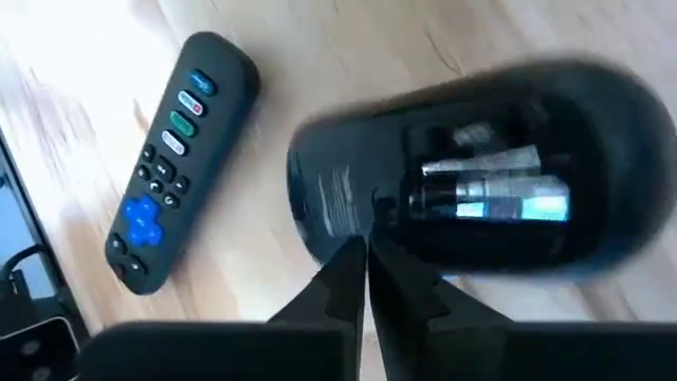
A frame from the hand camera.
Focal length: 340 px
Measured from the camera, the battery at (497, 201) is nine centimetres away.
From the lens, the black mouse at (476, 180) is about nine centimetres away.
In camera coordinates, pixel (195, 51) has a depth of fourteen centimetres.
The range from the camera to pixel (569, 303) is eleven centimetres.
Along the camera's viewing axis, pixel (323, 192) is twelve centimetres out.
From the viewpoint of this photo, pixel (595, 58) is ten centimetres away.
